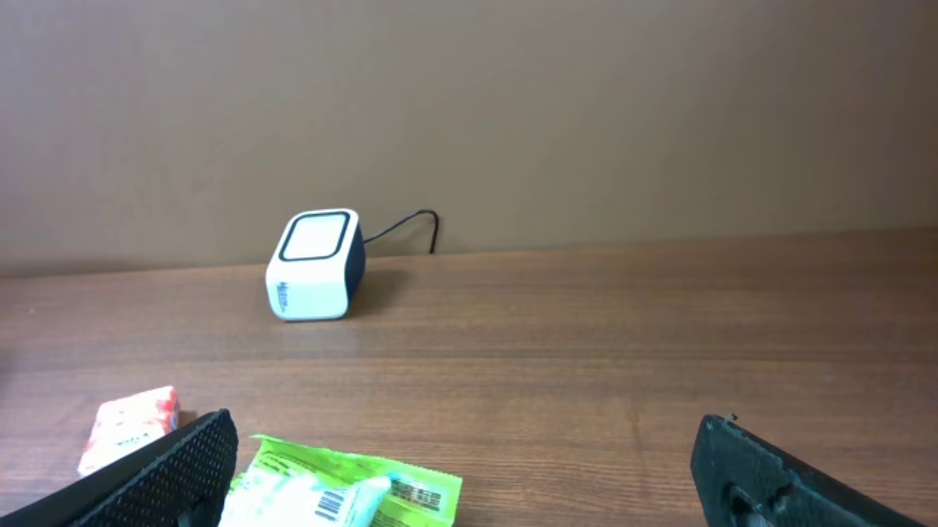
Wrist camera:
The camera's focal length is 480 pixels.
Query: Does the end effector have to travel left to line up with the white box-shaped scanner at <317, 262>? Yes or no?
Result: yes
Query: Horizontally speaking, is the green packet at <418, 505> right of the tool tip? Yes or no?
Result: no
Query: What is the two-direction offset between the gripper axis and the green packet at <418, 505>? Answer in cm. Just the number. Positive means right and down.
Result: -2.7, 16.3
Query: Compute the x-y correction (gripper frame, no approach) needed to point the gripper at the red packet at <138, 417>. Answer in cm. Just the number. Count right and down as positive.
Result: -24.6, 18.3
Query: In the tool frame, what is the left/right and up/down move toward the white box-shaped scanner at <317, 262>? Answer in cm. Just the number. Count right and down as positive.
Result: -15.8, 13.8
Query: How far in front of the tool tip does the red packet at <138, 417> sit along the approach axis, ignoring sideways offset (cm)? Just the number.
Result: 19.9
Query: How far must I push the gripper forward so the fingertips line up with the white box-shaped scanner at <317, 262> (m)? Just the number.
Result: 0.384
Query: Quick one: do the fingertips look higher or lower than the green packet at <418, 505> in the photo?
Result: higher
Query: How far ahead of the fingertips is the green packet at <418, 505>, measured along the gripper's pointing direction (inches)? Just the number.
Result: 4.4
